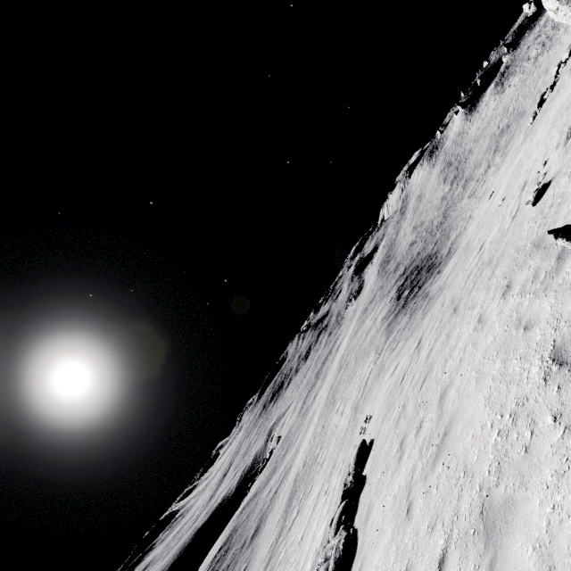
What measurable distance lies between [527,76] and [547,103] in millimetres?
40907

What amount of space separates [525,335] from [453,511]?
295 centimetres

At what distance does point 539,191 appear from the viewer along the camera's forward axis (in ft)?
26.6

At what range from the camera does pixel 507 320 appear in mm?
5812

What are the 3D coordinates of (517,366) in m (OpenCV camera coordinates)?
(3.61, 1.25, 4.44)

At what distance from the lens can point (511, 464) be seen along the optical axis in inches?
136

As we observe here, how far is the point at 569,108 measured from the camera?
34.0ft

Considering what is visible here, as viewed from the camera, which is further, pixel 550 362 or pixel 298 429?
pixel 298 429

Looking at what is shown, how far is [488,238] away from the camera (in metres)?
13.6

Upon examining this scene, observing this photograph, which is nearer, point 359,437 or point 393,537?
point 393,537

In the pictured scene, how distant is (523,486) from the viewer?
3104 mm

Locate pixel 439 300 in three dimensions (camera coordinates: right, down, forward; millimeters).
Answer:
(8979, 859, 16656)

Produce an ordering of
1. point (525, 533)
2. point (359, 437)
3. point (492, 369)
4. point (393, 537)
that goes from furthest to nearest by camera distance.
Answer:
point (359, 437) → point (393, 537) → point (492, 369) → point (525, 533)

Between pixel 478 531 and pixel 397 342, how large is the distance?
1940 centimetres

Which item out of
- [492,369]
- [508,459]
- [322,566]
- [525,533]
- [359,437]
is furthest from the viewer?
[359,437]

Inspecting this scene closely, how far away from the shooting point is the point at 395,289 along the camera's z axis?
45156mm

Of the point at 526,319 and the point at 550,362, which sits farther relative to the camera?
the point at 526,319

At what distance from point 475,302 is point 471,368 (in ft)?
11.0

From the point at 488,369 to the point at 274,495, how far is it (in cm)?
5557

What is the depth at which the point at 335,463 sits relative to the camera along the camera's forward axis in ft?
77.0

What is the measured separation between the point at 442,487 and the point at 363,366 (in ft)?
87.9

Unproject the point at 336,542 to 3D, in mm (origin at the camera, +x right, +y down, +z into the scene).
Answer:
(1546, 7755, 8602)

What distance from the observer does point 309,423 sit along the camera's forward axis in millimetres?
59188
